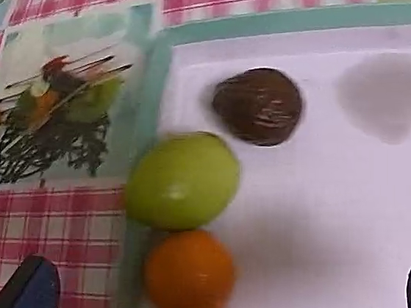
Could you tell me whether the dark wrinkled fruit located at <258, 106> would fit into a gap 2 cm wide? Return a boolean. false
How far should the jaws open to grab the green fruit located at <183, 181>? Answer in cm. 4.3 cm
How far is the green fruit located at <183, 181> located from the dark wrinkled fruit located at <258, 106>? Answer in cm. 4.4 cm
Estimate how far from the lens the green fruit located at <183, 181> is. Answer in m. 0.160 m
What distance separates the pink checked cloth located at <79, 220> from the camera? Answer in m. 0.204 m
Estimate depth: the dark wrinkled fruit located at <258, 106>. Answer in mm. 179 mm
